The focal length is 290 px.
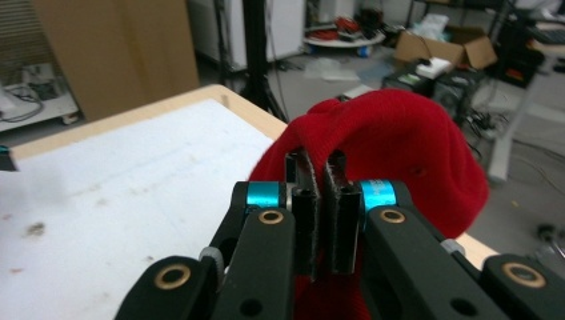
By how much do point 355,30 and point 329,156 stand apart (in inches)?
113.71

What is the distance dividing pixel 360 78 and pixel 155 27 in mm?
1516

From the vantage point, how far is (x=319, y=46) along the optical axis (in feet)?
9.385

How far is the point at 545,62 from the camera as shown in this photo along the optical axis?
1.253 metres

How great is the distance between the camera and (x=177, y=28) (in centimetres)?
178.0

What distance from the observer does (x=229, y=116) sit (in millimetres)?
563

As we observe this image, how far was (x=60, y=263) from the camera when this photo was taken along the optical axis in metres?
0.313

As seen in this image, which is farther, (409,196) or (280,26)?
(280,26)

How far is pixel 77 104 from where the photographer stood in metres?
1.723

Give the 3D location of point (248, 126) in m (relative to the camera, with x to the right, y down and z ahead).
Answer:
(-0.063, -0.062, 0.536)

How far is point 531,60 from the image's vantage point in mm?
2033

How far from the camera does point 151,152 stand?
47.1cm

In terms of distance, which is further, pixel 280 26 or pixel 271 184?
pixel 280 26

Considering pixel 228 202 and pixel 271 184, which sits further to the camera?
pixel 228 202

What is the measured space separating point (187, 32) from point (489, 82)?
223.9cm

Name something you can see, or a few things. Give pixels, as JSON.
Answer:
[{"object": "red cap", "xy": [401, 140]}]

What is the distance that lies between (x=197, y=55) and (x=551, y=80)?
7.582 ft

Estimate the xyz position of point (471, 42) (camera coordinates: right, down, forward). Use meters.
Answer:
(1.526, -0.951, 2.325)
